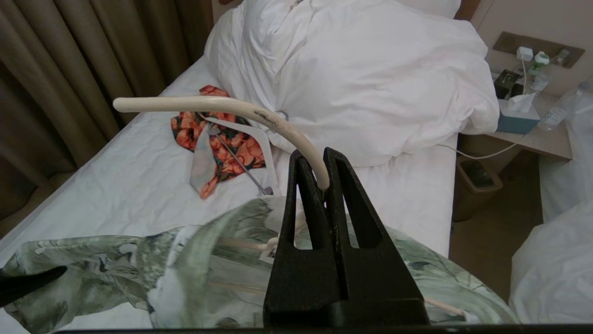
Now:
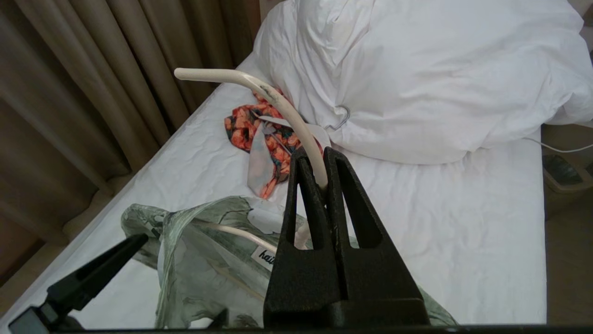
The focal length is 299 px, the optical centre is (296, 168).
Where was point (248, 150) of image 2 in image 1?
[192, 150]
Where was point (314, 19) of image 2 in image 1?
[256, 30]
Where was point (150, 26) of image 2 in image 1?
[99, 22]
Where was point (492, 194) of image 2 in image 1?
[410, 193]
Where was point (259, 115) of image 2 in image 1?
[205, 116]
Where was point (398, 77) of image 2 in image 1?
[329, 87]
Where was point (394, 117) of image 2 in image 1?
[326, 123]
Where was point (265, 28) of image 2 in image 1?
[215, 33]
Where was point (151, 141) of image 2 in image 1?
[99, 137]
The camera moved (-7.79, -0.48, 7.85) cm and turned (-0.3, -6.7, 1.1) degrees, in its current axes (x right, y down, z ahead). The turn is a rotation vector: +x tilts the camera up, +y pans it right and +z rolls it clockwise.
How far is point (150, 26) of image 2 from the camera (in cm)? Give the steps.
In image 1: (99, 22)
Lens distortion: small
Without the rotation = (99, 22) rotated by (0.3, 6.7, -1.1) degrees = (143, 33)
Shift in x = 143 - 150 = -7 px, too small to triangulate
Depth by eye ≈ 149.2 cm
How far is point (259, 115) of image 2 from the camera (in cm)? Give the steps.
In image 1: (205, 116)
Lens distortion: small
Without the rotation = (205, 116) rotated by (0.3, 6.7, -1.1) degrees = (241, 117)
Shift in x = 241 - 259 = -18 px
Pixels from centre = 241 - 296 = -55 px
Depth = (focal length * move right - pixels from centre * move ahead) / shift = (299 * (-7.79) - (-55) * 7.85) / (-18) = (-2329.21 - (-431.75)) / (-18) = -1897.46 / (-18) = 105.4 cm
